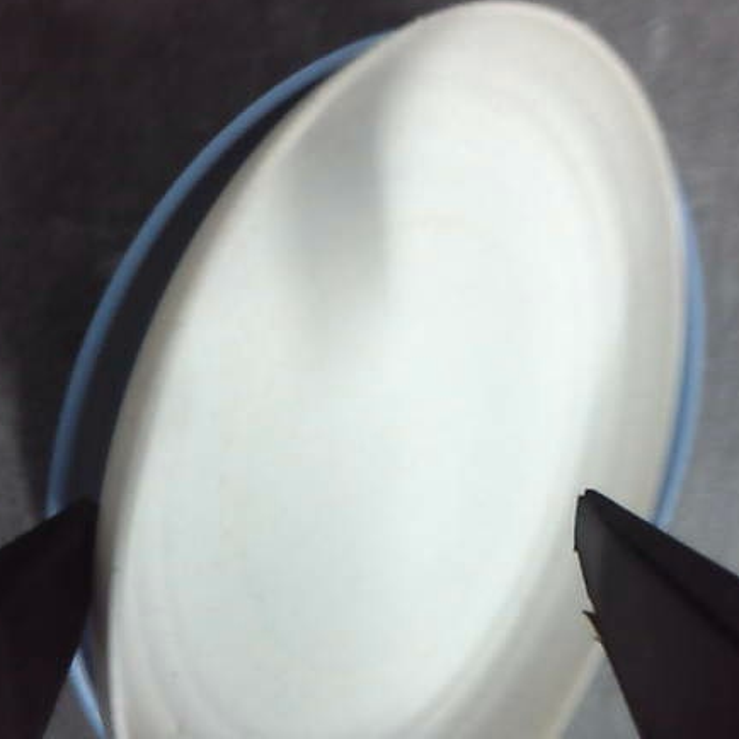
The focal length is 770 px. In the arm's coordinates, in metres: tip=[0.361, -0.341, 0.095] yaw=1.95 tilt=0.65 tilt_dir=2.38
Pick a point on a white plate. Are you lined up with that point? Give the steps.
White plate: at (414, 399)
Going straight down, the gripper lands at: (232, 461)
Offset right in the picture ≈ 0.057 m
Offset up in the picture ≈ 0.004 m
Picture right, in the arm's axes = (cos(yaw), sin(yaw)) = (cos(1.95), sin(1.95)) = (-0.370, 0.929)
Picture up, in the arm's axes = (-sin(yaw), cos(yaw)) = (-0.929, -0.370)
Move = offset right × picture right + offset up × picture up = 0.057 × (-0.370, 0.929) + 0.004 × (-0.929, -0.370) = (-0.025, 0.051) m
Goal = tip + move = (0.361, -0.341) + (-0.025, 0.051) = (0.336, -0.290) m
Distance to move = √((-0.025)² + 0.051²) = 0.057 m
Lined up (within 0.02 m)? 0.057 ≥ 0.02, so no
